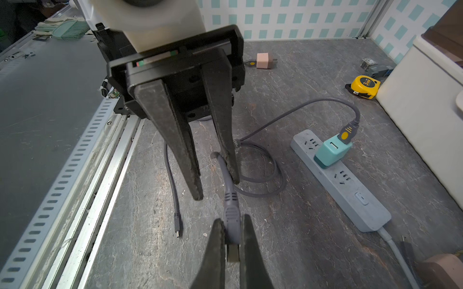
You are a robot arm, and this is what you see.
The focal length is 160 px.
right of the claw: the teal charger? Yes
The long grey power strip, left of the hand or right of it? Right
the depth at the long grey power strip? Approx. 25.6 centimeters
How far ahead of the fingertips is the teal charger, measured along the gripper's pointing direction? Approx. 15.1 centimeters
